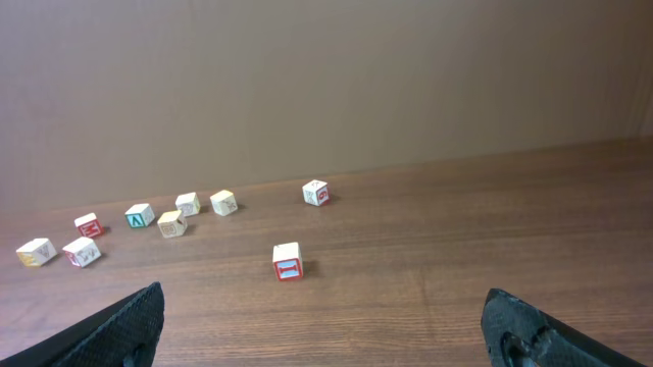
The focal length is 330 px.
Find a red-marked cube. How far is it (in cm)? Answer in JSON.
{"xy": [287, 255], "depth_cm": 38.3}
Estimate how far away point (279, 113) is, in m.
0.59
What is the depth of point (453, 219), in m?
0.45
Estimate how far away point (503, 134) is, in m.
0.60
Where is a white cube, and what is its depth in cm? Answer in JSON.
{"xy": [37, 251], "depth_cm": 49.4}
